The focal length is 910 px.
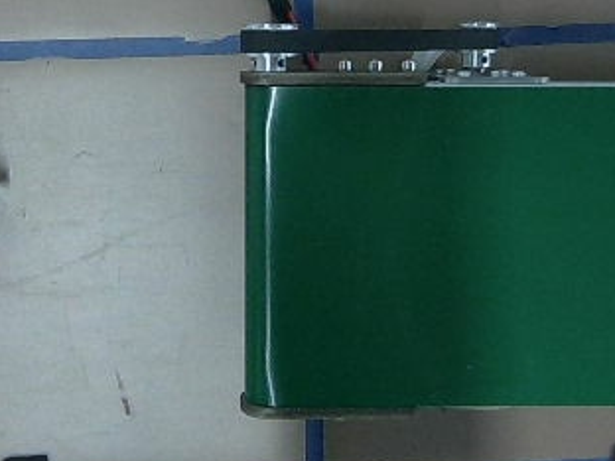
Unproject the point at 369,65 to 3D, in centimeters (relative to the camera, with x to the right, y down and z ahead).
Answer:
(2.8, -7.5, 41.3)

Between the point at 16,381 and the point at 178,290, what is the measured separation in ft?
0.330

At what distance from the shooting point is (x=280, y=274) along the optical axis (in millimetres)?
413

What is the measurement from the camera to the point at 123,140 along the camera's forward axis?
466 mm

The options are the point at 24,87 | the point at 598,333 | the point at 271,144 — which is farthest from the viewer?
the point at 24,87

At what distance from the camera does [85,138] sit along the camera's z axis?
1.526 ft

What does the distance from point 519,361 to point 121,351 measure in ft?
0.674

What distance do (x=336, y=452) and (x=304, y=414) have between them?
0.094 metres

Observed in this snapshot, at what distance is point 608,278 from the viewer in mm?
425

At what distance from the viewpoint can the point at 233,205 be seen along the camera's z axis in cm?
47.8

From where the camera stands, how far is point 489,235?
0.417m

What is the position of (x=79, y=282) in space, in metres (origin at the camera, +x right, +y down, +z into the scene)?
(-0.120, 0.028, 0.482)

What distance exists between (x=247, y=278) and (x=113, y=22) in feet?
0.491

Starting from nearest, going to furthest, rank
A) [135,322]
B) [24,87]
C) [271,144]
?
[271,144], [24,87], [135,322]

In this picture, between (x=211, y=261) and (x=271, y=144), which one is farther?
(x=211, y=261)

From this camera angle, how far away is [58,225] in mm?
475

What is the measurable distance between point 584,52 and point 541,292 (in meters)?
0.134

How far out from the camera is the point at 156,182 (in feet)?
1.550

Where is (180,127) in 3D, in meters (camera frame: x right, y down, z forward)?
(-0.066, -0.053, 0.466)

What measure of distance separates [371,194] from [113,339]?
17.2 cm

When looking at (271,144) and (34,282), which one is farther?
(34,282)

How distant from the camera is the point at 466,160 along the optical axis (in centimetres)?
40.8
